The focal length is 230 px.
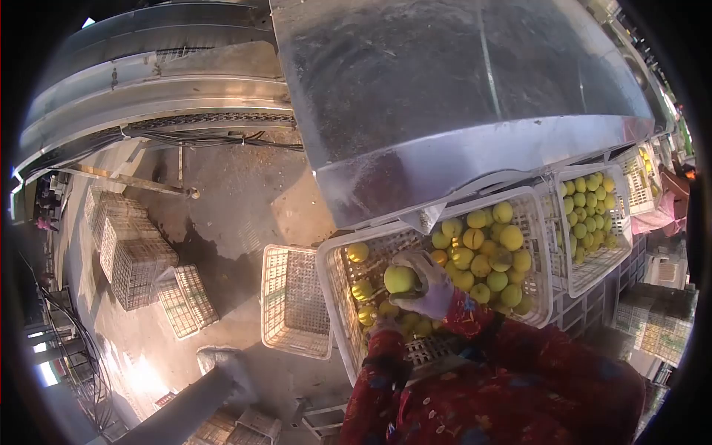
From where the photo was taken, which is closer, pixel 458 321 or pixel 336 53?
pixel 336 53

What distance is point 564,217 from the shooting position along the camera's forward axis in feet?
1.300

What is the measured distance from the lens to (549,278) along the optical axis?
0.393 metres

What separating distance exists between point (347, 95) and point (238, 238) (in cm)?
160.8

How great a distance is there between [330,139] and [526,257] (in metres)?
0.566

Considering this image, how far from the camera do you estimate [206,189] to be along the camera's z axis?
4.885 feet

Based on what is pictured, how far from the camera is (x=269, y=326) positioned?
1.065 metres

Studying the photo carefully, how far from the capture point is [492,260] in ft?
1.561

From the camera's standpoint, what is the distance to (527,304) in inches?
18.90

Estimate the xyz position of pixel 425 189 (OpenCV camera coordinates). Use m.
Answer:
(0.046, -0.029, 0.152)

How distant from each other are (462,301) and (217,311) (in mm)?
1911

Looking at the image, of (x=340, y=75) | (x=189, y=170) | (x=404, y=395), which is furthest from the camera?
(x=189, y=170)

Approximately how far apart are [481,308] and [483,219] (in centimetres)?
28.3

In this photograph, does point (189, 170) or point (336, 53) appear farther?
point (189, 170)

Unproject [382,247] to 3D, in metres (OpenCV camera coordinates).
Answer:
(0.072, 0.045, 0.679)

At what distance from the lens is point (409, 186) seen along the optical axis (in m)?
0.147

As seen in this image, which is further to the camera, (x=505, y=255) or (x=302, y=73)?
(x=505, y=255)

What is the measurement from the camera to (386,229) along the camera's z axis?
0.410 m

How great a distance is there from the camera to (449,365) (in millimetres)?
419

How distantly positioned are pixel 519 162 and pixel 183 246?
7.324 feet

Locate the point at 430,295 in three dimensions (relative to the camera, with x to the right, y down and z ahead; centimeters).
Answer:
(11.8, 10.2, 34.8)

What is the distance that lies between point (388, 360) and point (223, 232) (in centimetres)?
156.0

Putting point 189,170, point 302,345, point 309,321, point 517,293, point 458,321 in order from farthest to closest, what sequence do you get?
point 189,170 → point 309,321 → point 302,345 → point 517,293 → point 458,321
